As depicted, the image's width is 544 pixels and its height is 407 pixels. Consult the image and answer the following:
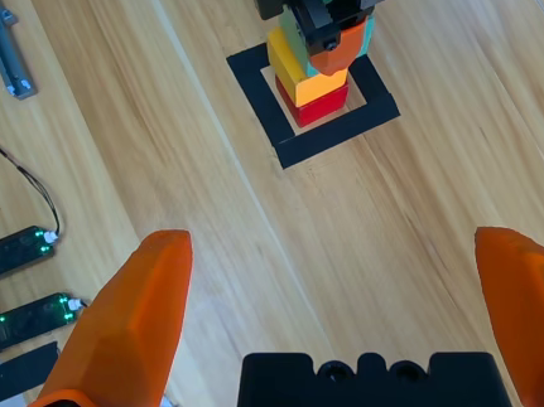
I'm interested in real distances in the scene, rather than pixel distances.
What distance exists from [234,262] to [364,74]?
0.179 m

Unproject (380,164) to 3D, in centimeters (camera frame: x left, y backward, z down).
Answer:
(-8.4, -37.7, -3.0)

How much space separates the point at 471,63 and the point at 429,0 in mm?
64

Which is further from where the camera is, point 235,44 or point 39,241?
point 235,44

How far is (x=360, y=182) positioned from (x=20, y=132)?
261mm

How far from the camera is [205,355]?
1.164ft

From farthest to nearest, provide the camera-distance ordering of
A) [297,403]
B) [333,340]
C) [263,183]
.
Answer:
[263,183] → [333,340] → [297,403]

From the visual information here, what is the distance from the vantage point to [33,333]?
0.352 m

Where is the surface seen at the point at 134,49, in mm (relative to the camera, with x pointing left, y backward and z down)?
(107, -402, -121)

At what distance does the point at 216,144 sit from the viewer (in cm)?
38.5

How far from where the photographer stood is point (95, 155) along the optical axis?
1.268 ft

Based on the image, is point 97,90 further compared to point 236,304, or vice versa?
point 97,90

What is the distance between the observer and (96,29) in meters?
0.407

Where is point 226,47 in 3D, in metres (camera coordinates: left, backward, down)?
(0.035, -0.400, -0.124)

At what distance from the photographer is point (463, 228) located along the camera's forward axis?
1.195ft

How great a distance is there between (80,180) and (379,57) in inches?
9.85

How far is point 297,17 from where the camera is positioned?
0.702 ft

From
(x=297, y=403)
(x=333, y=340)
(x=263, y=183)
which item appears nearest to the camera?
(x=297, y=403)

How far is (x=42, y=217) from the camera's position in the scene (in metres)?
0.379

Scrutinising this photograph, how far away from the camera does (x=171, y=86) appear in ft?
1.297

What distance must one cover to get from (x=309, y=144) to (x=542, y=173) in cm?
18.4

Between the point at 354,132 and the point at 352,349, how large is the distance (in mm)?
164

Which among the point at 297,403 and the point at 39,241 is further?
the point at 39,241
